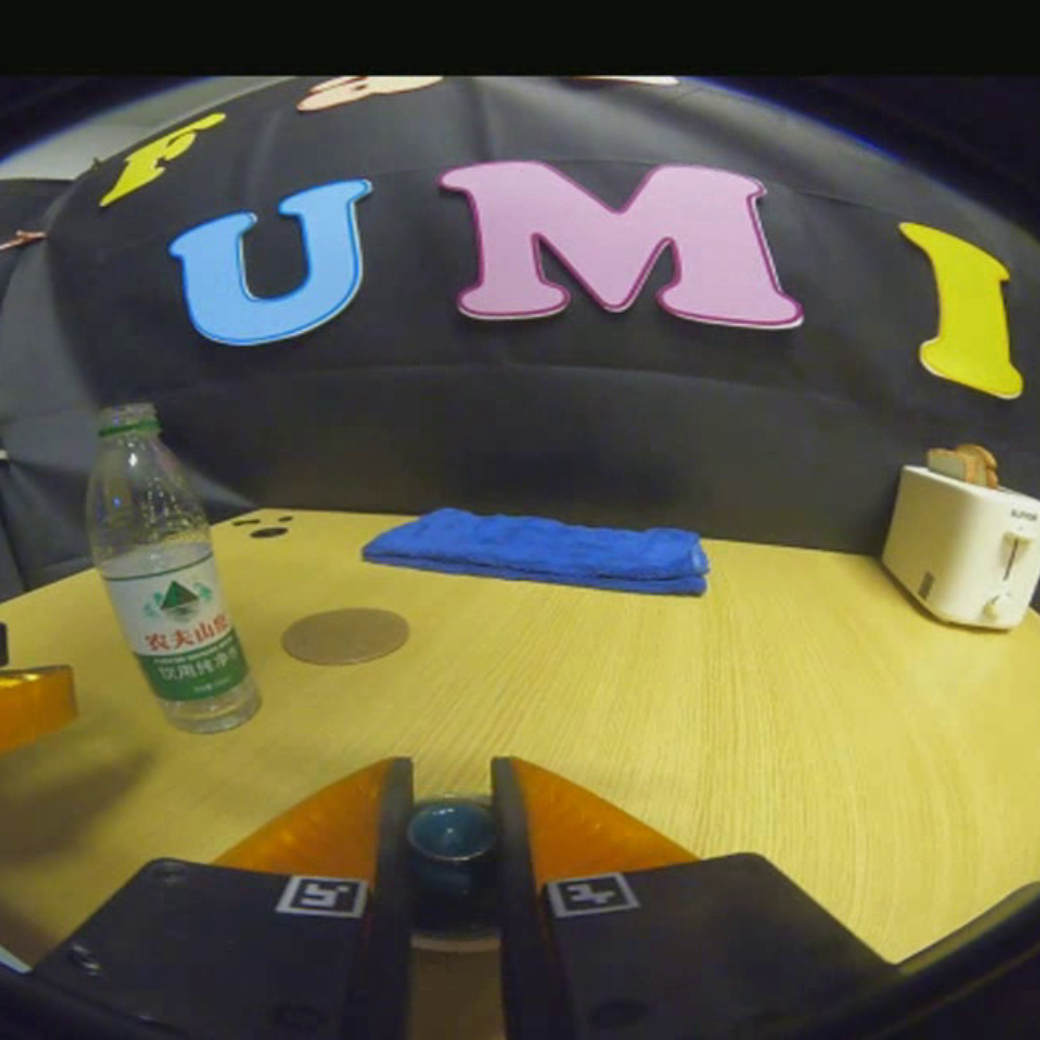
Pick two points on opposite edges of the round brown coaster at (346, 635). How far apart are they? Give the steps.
Actual size ≈ 10.9 cm
Edge pixels: (282, 636), (409, 636)
Size in pixels = 409 - 282 = 127 px
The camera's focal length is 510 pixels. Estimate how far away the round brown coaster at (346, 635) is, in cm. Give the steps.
Distance from the camera = focal length * actual size / size in pixels = 510 * 10.9 / 127 = 43.8 cm
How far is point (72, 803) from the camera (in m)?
0.211
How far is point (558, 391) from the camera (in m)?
0.553
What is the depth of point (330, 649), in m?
0.394
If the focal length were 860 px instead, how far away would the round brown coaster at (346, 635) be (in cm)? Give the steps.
Distance from the camera = focal length * actual size / size in pixels = 860 * 10.9 / 127 = 73.8 cm
